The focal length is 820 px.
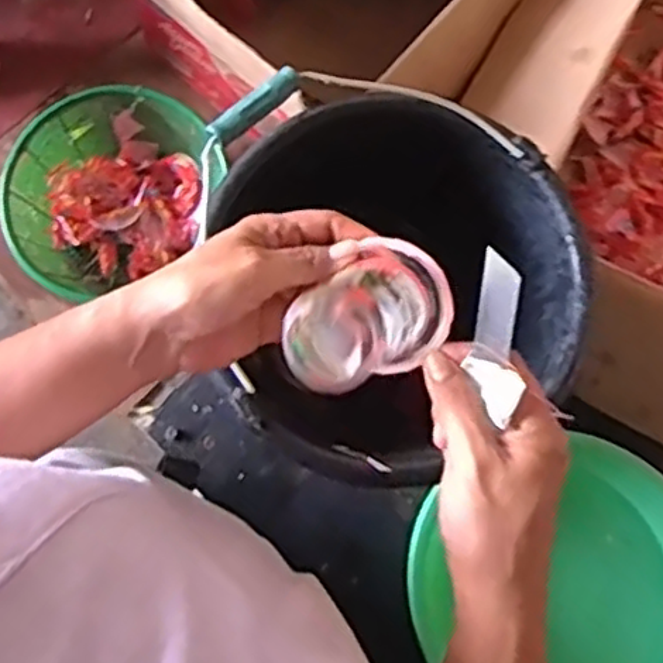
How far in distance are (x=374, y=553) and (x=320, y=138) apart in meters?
0.365

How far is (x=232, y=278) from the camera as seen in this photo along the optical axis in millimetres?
424

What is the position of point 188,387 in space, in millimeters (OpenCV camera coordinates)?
(-135, 48, 776)

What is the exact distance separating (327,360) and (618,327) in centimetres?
47.3

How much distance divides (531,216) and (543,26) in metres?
0.262

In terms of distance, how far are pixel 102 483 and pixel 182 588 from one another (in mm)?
55

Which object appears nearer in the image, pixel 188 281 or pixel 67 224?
pixel 188 281

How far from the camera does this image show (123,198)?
0.781 m

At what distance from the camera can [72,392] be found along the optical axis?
1.405ft

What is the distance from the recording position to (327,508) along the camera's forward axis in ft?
2.564

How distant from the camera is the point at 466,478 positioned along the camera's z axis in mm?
432

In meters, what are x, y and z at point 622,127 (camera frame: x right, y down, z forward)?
(0.291, -0.210, 0.848)

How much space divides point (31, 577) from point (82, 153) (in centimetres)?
58.4

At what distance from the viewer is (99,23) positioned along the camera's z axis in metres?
0.824

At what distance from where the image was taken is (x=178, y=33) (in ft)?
2.455

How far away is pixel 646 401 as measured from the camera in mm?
760

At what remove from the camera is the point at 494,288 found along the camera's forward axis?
0.430m

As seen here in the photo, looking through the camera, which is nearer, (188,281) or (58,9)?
(188,281)

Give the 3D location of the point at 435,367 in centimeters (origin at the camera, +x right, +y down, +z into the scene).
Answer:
(5.3, 1.5, 45.9)

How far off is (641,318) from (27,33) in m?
0.669
